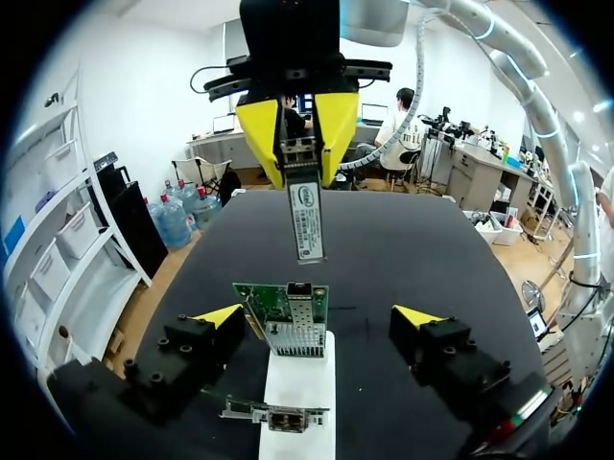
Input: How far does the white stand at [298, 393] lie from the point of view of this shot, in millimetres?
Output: Maybe 172 millimetres.
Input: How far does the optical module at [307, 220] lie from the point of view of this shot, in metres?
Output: Around 0.088 metres.
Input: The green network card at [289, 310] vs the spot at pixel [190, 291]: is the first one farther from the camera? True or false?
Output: false
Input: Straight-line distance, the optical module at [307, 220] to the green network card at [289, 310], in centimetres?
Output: ~8.4 centimetres
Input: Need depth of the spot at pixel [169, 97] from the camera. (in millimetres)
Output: About 1437 millimetres from the camera.
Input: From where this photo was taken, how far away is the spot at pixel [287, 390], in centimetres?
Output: About 17.5 centimetres.
